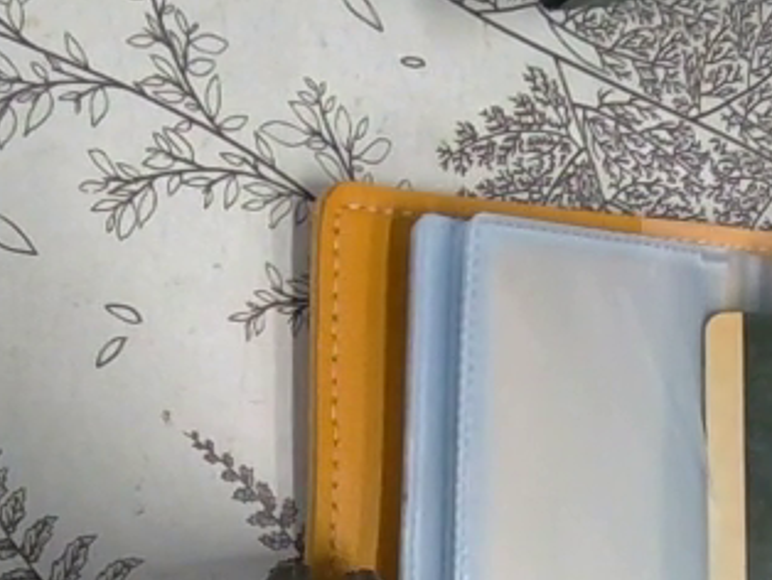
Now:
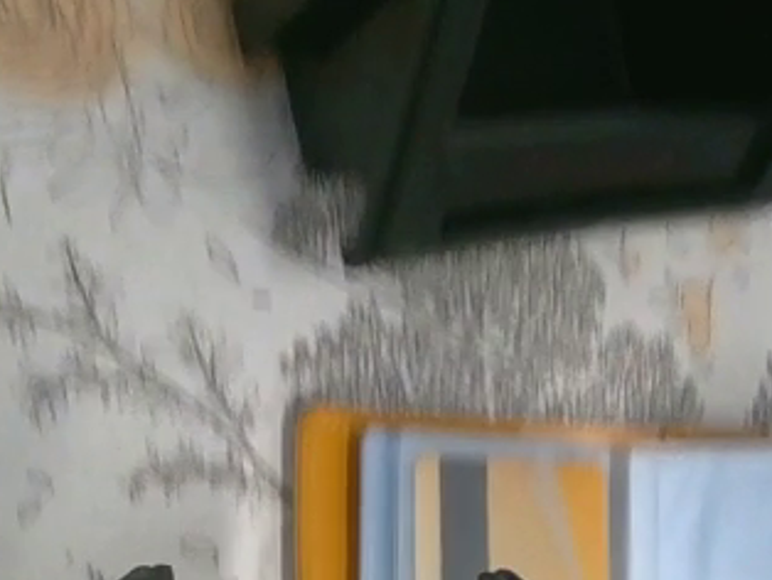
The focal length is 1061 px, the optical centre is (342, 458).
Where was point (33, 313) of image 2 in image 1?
[105, 79]
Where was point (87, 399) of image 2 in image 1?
[183, 202]
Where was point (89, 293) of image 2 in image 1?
[181, 51]
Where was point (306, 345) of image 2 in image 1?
[471, 124]
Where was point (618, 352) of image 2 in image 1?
out of view
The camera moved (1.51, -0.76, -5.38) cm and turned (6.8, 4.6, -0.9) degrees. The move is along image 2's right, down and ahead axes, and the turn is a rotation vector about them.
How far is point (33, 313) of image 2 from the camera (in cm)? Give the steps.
Same point in image 1: (105, 79)
Lens distortion: small
With the camera's turn undone = (105, 79) rotated by (-6.8, -4.6, 0.9) degrees = (29, 205)
Shift in y = 205 - 313 = -108 px
Pixels from centre = 205 - 458 = -253 px
Depth = (focal length · move down - pixels from centre · move ahead) / shift = (1061 · (-0.76) - (-253) · (-5.38)) / (-108) = (-806.36 - 1361.14) / (-108) = -2167.5 / (-108) = 20.1 cm
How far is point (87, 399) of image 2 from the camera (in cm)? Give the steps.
Same point in image 1: (183, 202)
Lens distortion: small
With the camera's turn undone = (183, 202) rotated by (-6.8, -4.6, 0.9) degrees = (102, 326)
Shift in y = 326 - 399 = -73 px
Pixels from centre = 326 - 458 = -132 px
Depth = (focal length · move down - pixels from centre · move ahead) / shift = (1061 · (-0.76) - (-132) · (-5.38)) / (-73) = (-806.36 - 710.16) / (-73) = -1516.52 / (-73) = 20.8 cm
